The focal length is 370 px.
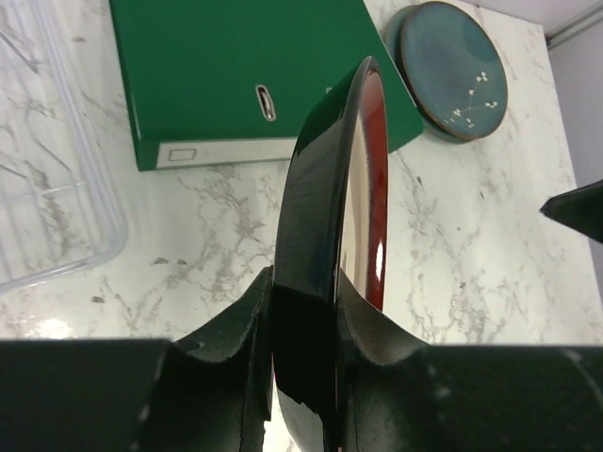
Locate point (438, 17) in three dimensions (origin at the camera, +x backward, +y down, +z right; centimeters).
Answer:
(-54.8, -31.5, 19.8)

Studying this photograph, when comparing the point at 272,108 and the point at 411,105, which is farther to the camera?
the point at 411,105

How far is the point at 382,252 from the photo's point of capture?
10.31 inches

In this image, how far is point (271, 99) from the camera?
36.0 centimetres

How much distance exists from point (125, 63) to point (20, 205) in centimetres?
15.2

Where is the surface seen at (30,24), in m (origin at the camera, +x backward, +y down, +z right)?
(-0.337, -0.186, -0.254)

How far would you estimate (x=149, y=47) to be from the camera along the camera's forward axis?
1.077 feet

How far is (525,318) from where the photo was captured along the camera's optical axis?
580 mm

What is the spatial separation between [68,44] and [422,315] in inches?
19.69

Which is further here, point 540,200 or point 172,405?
point 540,200

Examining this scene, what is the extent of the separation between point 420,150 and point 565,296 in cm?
38.3

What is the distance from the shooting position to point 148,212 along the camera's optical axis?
358 mm

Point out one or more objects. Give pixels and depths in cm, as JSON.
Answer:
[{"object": "dark blue plate", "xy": [452, 71], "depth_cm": 55.3}]

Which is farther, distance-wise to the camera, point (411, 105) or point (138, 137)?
point (411, 105)

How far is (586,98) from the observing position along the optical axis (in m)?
0.738

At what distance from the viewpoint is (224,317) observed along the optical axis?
3.61 inches

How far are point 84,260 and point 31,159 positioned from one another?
0.327ft

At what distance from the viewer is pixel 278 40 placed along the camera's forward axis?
1.294 feet
